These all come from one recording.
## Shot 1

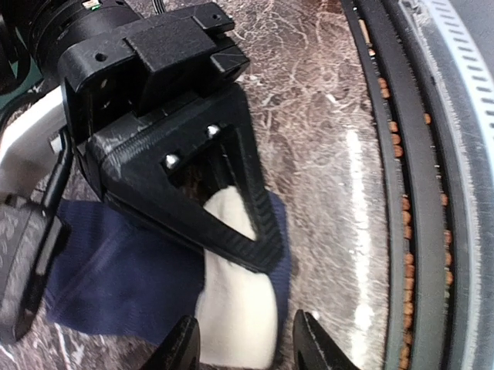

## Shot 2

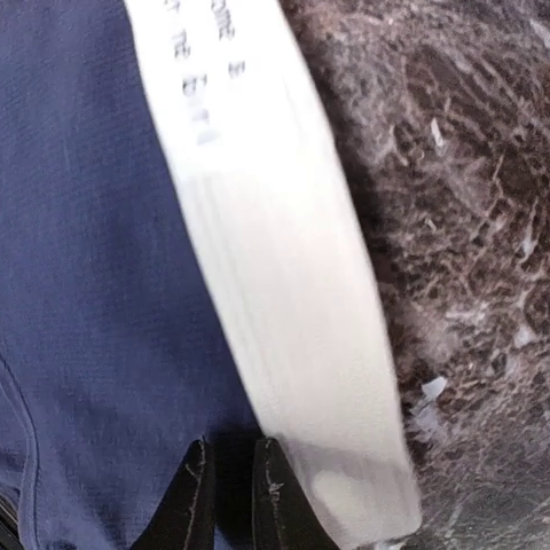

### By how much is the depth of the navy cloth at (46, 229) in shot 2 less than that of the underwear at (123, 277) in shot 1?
4.3 cm

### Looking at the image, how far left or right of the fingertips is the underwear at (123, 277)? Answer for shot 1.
left: 7.4 cm

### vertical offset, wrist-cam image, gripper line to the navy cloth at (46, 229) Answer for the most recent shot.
up: 5.5 cm

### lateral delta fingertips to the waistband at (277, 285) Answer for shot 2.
right: 0.9 cm

